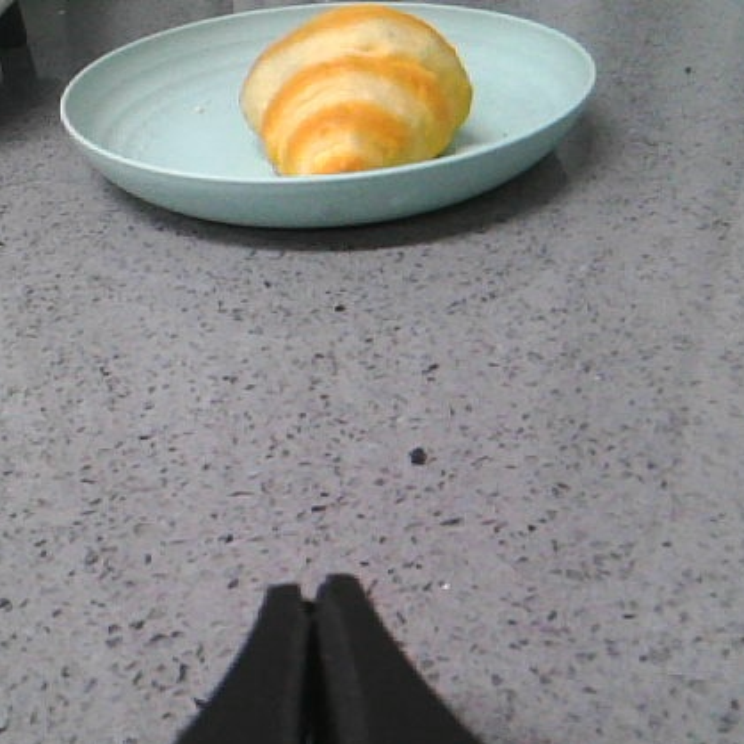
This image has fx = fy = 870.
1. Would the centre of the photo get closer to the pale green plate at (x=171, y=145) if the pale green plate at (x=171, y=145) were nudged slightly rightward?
Yes.
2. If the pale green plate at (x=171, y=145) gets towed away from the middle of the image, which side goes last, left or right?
Right.
